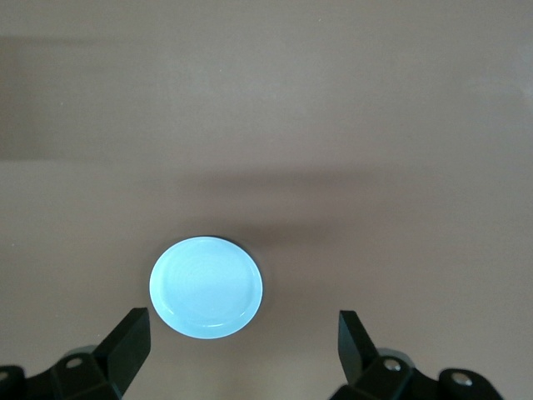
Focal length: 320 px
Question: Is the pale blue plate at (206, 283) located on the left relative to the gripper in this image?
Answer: yep

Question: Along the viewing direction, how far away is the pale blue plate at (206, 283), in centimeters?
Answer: 54.6 centimeters

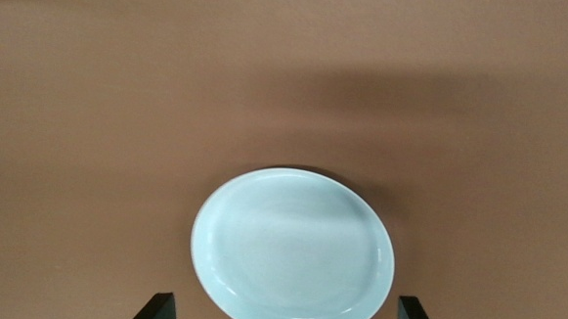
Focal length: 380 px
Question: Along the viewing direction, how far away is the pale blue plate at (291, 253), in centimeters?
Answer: 36.0 centimeters

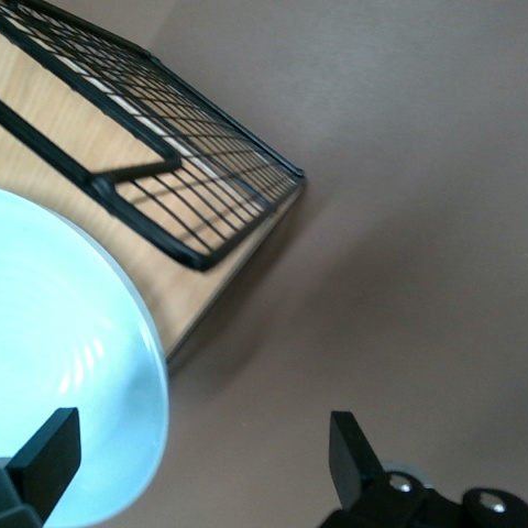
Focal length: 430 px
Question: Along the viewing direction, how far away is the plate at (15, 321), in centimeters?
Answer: 21.1 centimeters

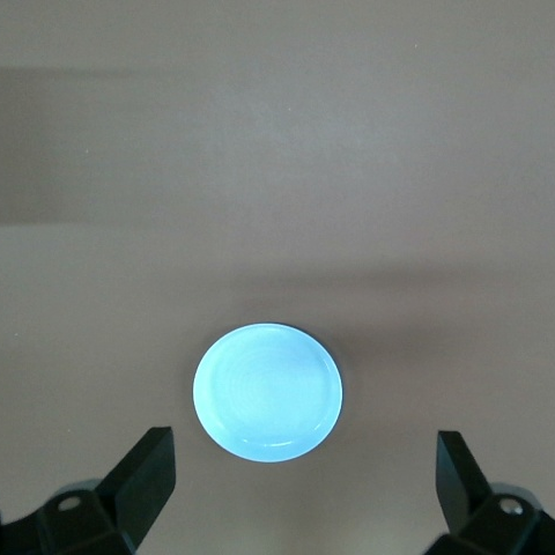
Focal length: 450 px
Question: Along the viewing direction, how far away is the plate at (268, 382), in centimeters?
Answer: 57.1 centimeters

